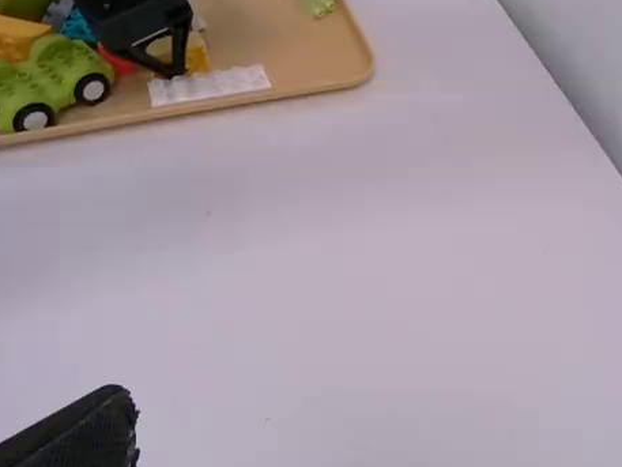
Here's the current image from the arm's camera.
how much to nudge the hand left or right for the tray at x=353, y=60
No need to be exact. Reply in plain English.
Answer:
Laterally, the tray at x=353, y=60 lies away from the gripper tips by 35 millimeters left.
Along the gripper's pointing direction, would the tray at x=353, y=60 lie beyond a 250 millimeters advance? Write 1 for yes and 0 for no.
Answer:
1
